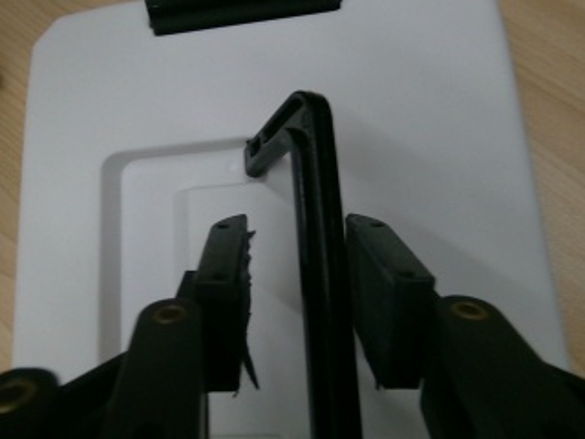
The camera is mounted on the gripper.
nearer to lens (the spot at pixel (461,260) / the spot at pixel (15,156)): the spot at pixel (461,260)
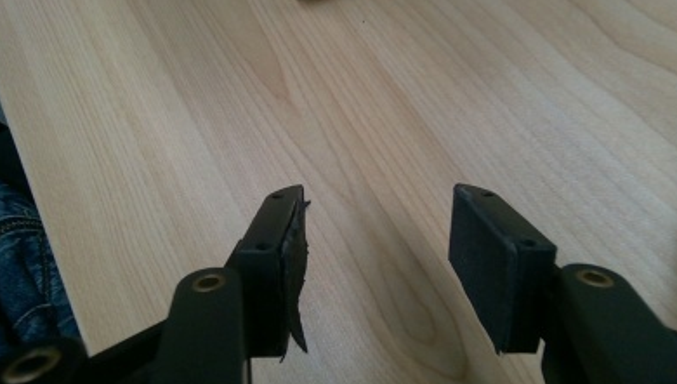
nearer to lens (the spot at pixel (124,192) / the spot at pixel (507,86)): the spot at pixel (507,86)
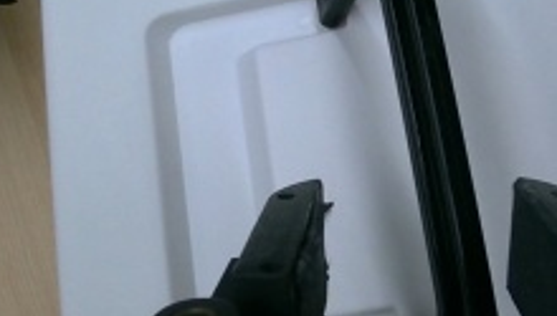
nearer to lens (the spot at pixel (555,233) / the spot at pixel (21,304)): the spot at pixel (555,233)
